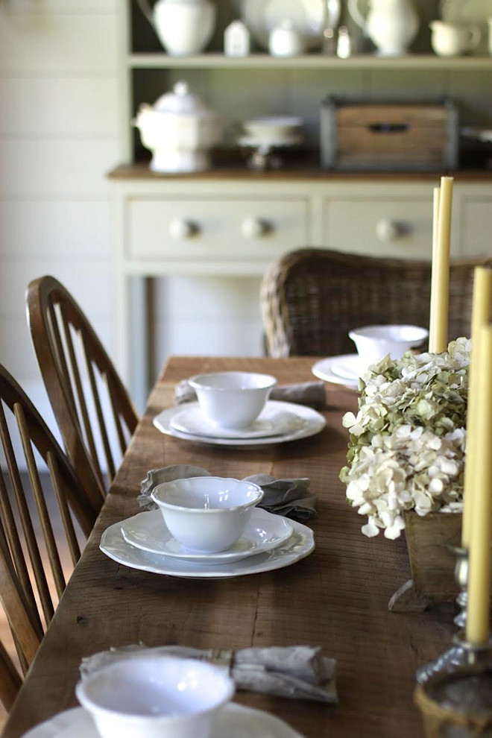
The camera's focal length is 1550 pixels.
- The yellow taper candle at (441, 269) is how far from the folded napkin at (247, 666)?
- 0.71 m
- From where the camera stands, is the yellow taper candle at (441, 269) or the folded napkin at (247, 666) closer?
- the folded napkin
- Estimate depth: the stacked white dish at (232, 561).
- 2.03 m
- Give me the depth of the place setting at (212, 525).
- 1.99 m
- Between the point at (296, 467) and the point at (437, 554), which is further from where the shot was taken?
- the point at (296, 467)
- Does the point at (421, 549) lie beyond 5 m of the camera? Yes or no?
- no
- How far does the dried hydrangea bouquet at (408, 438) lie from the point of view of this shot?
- 1.90 m
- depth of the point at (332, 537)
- 2.18 m
